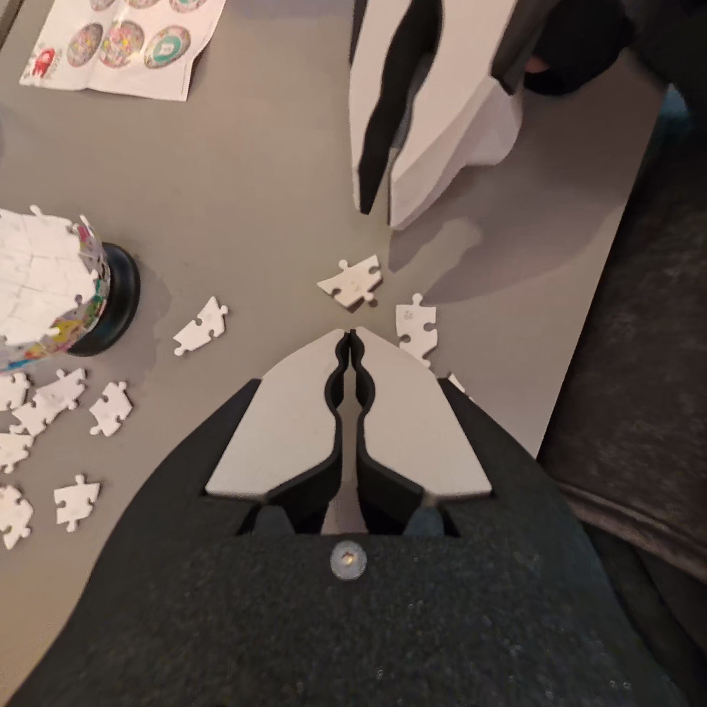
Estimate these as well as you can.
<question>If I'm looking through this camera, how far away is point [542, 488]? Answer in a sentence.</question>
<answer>From the viewpoint of this photo, point [542, 488] is 6.4 cm away.</answer>
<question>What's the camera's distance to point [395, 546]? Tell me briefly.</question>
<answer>The picture puts point [395, 546] at a depth of 5.1 cm.</answer>
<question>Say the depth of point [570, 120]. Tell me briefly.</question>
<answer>The camera sees point [570, 120] at a depth of 16.9 cm.</answer>
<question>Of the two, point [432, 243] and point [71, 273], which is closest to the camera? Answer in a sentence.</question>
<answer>Of point [432, 243] and point [71, 273], nearest the camera position is point [432, 243].</answer>
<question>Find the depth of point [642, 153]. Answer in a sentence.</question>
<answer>Seen from the camera, point [642, 153] lies at a depth of 15.7 cm.</answer>
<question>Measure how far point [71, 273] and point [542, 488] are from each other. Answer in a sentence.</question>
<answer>Measured point to point, point [71, 273] and point [542, 488] are 31.7 cm apart.</answer>
